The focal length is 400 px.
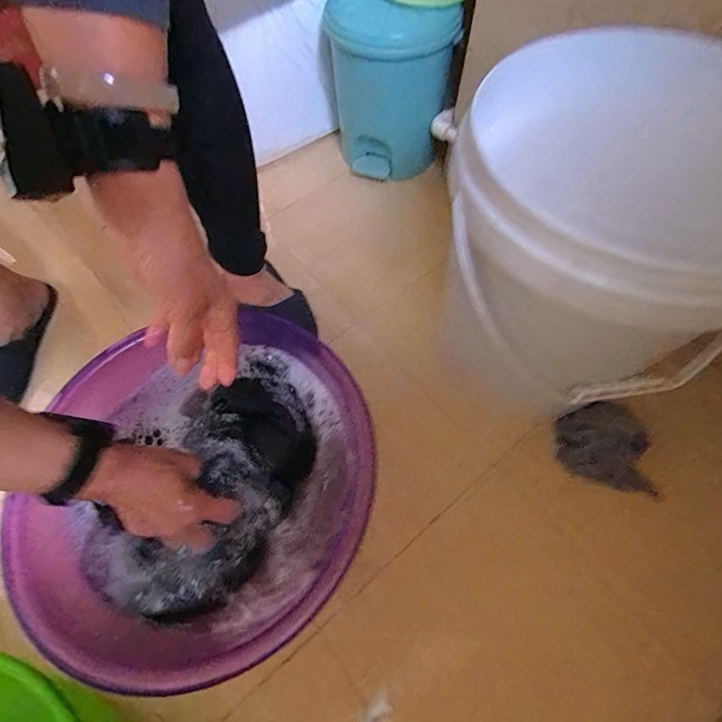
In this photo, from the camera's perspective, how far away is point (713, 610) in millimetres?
445

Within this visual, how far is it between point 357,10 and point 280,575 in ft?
2.667

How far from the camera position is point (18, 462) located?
0.308 m

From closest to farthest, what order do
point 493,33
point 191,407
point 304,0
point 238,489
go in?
point 238,489 < point 191,407 < point 493,33 < point 304,0

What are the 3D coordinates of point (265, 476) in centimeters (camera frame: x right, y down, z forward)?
(-11.0, 13.2, 45.6)

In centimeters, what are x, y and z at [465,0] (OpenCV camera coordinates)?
(15.5, -53.4, 58.0)

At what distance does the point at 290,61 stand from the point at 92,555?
2.814 ft

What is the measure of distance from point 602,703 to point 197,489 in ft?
1.532

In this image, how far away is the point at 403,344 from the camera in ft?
2.050

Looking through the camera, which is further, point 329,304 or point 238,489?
point 329,304

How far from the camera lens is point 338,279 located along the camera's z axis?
702 mm

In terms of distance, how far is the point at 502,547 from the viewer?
0.481 meters

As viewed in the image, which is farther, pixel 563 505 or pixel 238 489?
pixel 563 505

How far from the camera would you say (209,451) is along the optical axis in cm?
46.1

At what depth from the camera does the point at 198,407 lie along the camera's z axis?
1.624ft

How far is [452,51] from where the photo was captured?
62.8 centimetres

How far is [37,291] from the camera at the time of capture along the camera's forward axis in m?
0.641

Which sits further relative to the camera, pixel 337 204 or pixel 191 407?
pixel 337 204

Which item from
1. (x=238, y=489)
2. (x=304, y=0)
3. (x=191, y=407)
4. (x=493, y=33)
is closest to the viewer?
(x=238, y=489)

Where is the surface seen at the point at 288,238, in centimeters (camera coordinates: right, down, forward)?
(-13.6, -23.0, 74.2)

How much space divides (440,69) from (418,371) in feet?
1.647

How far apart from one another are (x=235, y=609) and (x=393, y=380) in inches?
13.76

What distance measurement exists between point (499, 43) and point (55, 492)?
0.760 m
